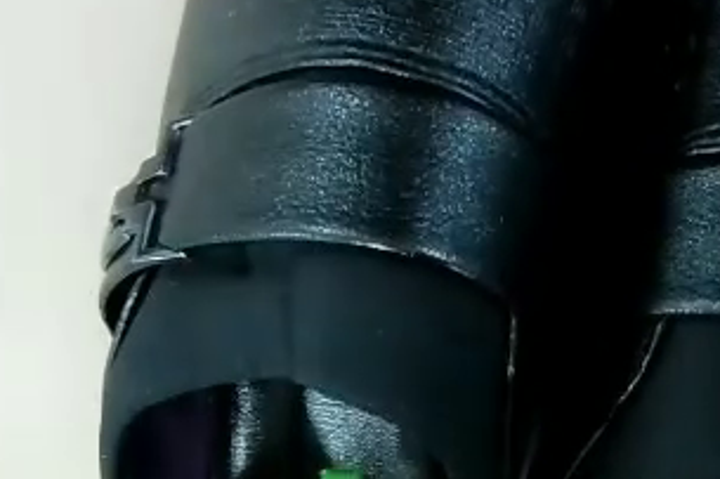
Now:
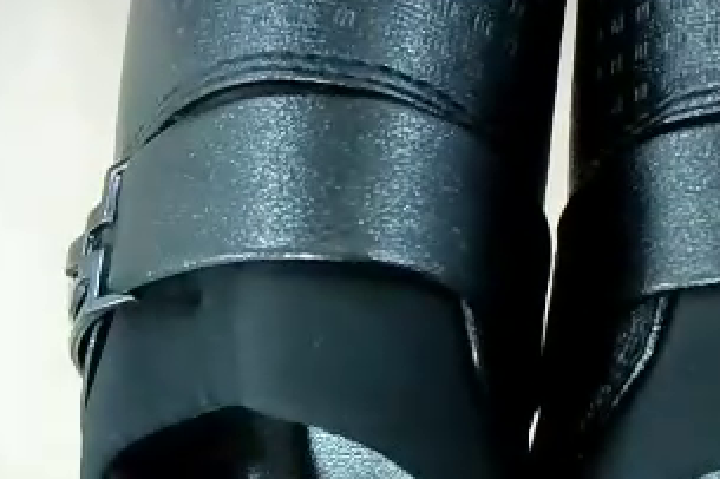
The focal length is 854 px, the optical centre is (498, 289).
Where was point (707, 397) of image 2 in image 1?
moved
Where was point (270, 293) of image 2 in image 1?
moved
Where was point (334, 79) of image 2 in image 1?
moved
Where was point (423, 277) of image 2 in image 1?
moved
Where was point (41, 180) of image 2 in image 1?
out of view
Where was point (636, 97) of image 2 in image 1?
moved
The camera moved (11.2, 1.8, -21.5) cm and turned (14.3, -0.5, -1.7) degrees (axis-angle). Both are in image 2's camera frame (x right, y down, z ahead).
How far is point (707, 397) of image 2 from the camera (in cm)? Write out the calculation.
In image 1: it moved, so can't triangulate
Depth by eye ~ 10.0 cm
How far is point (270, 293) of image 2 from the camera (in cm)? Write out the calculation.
In image 1: it moved, so can't triangulate
Depth by eye ~ 10.5 cm
